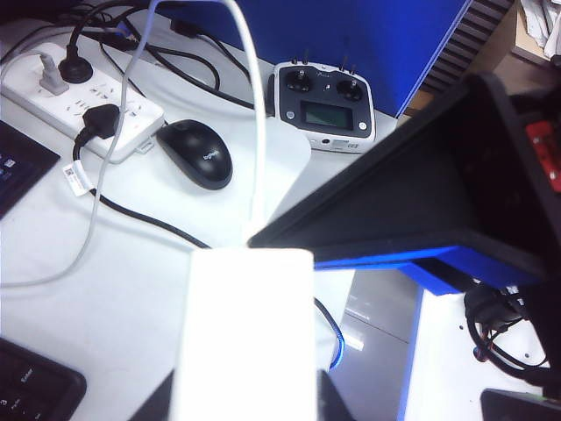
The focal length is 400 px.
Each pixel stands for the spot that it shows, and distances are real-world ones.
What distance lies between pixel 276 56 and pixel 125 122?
350mm

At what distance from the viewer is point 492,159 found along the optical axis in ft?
0.388

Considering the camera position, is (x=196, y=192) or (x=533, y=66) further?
(x=533, y=66)

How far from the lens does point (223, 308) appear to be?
8.4 cm

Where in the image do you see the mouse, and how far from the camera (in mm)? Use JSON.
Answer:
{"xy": [194, 153], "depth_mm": 461}

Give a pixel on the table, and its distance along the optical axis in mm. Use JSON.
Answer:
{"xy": [53, 231], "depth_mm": 404}

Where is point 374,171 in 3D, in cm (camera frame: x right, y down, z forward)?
(2.8, -1.3, 12.8)

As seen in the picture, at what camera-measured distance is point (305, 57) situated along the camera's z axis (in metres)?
0.673

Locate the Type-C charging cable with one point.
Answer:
(260, 132)

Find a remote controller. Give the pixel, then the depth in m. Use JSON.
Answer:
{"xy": [323, 104], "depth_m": 0.635}

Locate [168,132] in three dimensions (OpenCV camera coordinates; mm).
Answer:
(-143, -94, 479)

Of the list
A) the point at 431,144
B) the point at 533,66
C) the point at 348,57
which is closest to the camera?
the point at 431,144

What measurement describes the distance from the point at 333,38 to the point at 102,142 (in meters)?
0.409

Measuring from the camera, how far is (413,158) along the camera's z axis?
0.424ft

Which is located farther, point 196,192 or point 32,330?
point 196,192

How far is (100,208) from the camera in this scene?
432 mm

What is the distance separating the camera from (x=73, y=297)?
375mm

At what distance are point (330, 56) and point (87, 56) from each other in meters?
0.377

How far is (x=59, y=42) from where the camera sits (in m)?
0.552

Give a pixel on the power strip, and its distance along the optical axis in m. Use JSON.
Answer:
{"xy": [83, 101], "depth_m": 0.473}

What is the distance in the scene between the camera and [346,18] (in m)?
0.628

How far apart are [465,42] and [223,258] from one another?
6.696 ft
